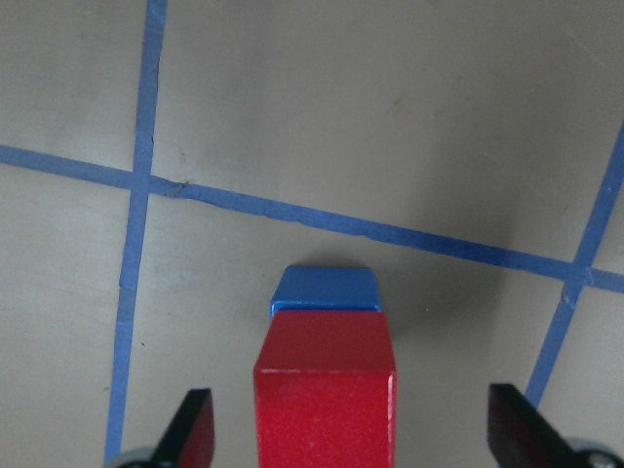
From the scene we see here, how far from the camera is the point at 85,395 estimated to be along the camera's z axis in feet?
0.907

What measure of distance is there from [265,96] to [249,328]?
0.421 feet

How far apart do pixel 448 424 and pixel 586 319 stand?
9.7 cm

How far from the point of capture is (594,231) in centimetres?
23.2

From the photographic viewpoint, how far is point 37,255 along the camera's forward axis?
256mm

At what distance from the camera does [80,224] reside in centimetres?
25.0

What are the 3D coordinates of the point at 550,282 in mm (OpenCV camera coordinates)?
(124, 27, 240)

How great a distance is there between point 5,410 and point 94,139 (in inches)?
7.36

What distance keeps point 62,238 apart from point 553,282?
10.63 inches

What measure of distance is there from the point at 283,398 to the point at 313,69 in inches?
6.01

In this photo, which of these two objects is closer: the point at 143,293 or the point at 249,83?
the point at 249,83

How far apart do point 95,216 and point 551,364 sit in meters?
0.266

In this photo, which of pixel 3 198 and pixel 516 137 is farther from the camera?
pixel 3 198

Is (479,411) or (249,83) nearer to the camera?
(249,83)

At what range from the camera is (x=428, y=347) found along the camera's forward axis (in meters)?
0.253

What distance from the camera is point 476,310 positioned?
0.246 m

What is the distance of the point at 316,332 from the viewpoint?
0.600 ft

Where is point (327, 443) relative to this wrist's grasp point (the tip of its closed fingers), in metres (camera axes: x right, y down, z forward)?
(-0.007, 0.016, 0.002)

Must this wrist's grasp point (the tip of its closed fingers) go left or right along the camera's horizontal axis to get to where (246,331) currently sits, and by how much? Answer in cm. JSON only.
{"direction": "left", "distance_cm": 5.2}

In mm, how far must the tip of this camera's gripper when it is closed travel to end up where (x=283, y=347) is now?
31

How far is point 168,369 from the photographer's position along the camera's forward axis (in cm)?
26.8

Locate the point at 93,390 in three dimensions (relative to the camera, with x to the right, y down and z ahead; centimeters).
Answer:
(-13.8, 9.8, 27.5)

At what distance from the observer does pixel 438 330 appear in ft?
0.821

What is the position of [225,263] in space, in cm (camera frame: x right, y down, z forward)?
(-5.1, 1.8, 25.0)

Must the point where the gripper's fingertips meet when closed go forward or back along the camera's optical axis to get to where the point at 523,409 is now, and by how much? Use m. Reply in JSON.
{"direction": "back", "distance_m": 0.034}
